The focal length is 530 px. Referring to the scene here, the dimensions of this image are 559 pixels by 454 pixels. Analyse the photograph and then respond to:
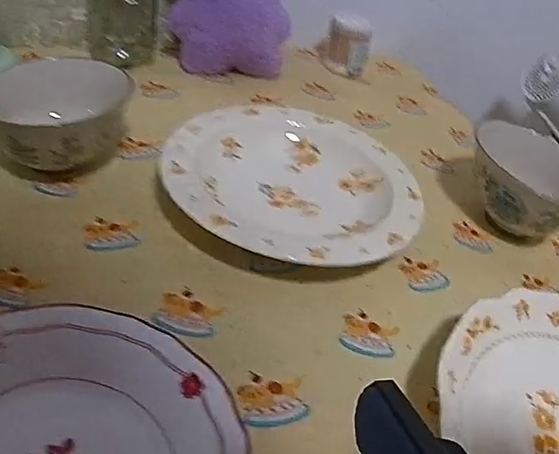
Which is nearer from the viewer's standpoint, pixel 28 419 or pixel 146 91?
pixel 28 419

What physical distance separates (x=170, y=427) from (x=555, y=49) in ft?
3.10

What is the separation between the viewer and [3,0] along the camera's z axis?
0.55m

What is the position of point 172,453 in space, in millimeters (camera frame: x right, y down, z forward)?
(-48, 111, 235)

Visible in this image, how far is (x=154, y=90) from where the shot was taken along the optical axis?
541 millimetres

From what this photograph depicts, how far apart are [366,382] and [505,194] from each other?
206 mm

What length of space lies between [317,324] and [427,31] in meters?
0.60

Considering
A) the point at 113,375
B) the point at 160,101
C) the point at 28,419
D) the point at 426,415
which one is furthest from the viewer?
the point at 160,101

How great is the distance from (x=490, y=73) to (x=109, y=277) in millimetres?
772

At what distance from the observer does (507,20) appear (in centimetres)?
78.4

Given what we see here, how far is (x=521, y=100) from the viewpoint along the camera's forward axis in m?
0.91

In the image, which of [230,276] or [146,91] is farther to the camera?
[146,91]

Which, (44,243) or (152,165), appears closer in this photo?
(44,243)

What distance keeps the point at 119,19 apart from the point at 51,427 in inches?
17.78

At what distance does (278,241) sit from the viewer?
0.34 metres

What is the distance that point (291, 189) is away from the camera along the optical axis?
43.4cm

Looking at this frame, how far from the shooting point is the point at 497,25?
0.79m

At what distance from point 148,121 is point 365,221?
0.23 metres

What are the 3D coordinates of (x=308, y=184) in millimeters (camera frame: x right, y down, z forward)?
(25, -35, 441)

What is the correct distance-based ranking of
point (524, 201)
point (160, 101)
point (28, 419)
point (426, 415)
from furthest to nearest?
point (160, 101) > point (524, 201) > point (426, 415) > point (28, 419)

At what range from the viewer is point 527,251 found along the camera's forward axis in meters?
0.44

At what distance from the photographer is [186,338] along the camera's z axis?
0.30 meters

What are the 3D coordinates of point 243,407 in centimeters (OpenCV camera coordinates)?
(-1.7, 9.8, 27.5)
